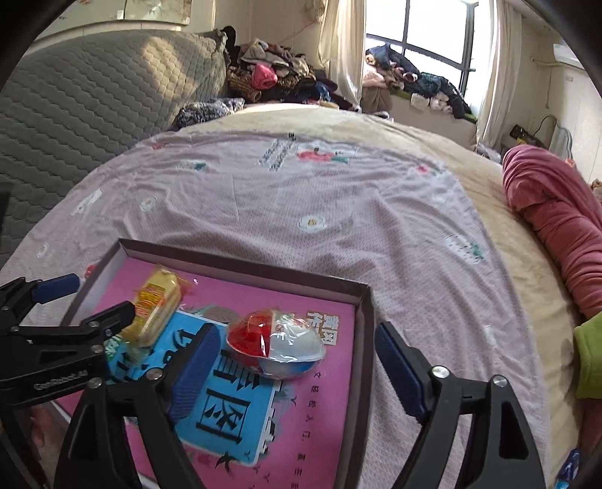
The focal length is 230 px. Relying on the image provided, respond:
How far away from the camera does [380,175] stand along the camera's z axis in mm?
424

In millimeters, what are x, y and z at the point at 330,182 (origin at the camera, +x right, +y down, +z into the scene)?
(54, -139, 379)

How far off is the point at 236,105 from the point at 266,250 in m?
1.125

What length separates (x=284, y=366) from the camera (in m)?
0.144

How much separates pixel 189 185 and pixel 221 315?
0.265m

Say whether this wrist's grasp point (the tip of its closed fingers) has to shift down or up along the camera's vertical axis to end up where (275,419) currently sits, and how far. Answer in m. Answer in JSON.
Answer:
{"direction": "down", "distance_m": 0.083}

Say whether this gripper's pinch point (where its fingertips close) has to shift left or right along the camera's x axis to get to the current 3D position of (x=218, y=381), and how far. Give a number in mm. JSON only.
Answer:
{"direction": "left", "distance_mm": 67}

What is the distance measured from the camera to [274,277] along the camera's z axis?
0.726 ft

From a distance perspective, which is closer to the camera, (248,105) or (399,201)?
(399,201)

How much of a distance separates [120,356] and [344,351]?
0.217 meters

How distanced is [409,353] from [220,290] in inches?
7.45

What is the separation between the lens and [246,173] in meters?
0.387

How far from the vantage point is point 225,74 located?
3.512 ft

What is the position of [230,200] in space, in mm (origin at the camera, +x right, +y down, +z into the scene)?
(-102, -93, 325)

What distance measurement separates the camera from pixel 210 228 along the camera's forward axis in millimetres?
271

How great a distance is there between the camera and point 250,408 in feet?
0.499

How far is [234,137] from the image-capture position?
54.0 centimetres

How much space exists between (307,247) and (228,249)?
90 mm

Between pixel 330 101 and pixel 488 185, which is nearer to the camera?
pixel 488 185

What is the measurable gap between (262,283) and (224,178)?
24.5cm

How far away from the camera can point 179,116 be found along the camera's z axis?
80.1 cm

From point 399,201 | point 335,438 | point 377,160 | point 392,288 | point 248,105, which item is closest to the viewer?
point 335,438

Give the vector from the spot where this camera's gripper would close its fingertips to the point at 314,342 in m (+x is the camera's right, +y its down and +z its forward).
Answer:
(0.010, 0.020, 0.028)

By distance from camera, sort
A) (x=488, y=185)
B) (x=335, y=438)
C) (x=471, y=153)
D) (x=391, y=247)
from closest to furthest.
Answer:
(x=335, y=438), (x=391, y=247), (x=488, y=185), (x=471, y=153)

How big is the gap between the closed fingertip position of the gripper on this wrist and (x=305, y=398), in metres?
0.077

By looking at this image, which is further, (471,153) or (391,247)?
(471,153)

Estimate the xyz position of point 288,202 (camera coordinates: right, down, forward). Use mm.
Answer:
(-15, -88, 326)
